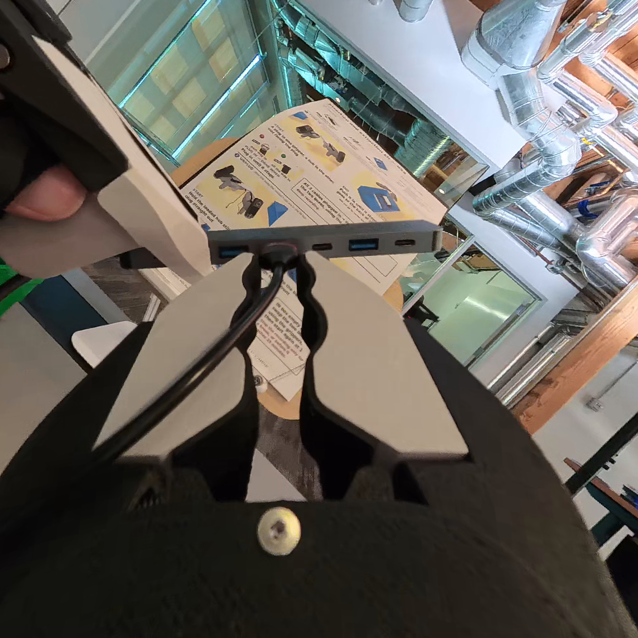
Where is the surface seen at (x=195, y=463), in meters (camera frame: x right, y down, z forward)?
(-0.023, 0.026, 0.068)

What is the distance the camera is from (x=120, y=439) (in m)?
0.065

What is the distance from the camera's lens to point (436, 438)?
0.072 m

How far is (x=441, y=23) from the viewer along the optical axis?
2.499 meters

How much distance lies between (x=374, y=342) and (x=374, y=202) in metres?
0.459

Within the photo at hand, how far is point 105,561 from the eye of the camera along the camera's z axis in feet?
0.161

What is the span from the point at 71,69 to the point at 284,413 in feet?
1.258

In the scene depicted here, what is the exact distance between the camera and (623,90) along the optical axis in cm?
223.8

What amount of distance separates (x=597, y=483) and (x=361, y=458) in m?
2.714

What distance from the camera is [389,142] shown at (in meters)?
4.821

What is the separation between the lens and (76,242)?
0.113 m

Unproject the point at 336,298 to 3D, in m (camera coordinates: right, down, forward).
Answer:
(0.005, -0.007, 0.104)

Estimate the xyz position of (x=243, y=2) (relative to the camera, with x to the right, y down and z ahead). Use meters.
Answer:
(-0.883, -3.767, 3.846)

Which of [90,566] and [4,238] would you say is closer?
[90,566]

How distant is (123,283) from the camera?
2458mm

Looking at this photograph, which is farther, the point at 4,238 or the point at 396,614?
the point at 4,238

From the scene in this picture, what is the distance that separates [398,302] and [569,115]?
3277mm

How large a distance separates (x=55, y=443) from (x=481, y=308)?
5.083 m

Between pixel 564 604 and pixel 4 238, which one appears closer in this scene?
pixel 564 604

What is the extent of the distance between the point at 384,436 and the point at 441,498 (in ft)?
0.041

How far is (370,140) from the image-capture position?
601 millimetres
